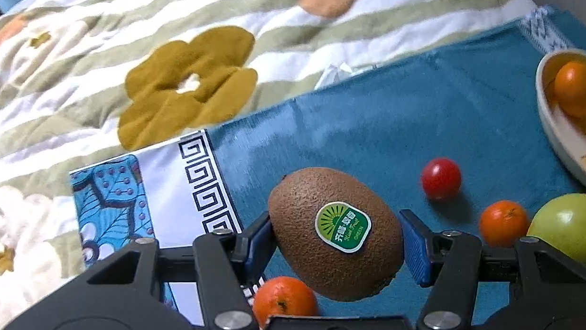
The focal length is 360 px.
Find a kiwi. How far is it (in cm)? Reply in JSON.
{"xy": [335, 234], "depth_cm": 12.7}
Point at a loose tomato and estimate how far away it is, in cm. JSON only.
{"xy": [440, 179], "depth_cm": 24.8}
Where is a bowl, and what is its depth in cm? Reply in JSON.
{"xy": [545, 93], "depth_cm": 31.4}
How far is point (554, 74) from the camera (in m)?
0.327
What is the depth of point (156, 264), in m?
0.084
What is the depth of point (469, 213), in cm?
25.6
